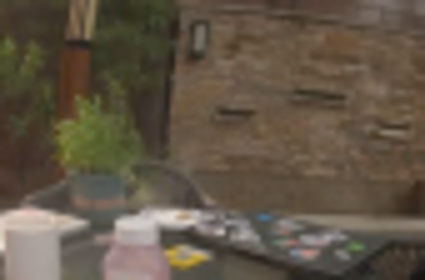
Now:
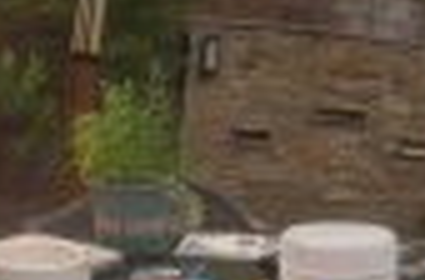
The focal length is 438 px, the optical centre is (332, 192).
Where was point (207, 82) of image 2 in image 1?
[195, 63]
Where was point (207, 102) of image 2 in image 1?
[194, 82]
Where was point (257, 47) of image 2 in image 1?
[243, 31]
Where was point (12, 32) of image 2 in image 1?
[14, 15]
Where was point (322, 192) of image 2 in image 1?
[301, 168]
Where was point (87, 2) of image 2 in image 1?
out of view
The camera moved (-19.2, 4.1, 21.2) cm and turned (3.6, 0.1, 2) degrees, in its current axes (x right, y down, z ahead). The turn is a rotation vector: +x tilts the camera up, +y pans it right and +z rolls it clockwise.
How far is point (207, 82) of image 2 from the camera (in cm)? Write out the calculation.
Same point in image 1: (195, 63)
Lens distortion: too large to triangulate
Depth by eye ≈ 307.3 cm
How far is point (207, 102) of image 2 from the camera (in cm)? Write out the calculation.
Same point in image 1: (194, 82)
Lens distortion: too large to triangulate
Depth by eye ≈ 309.0 cm
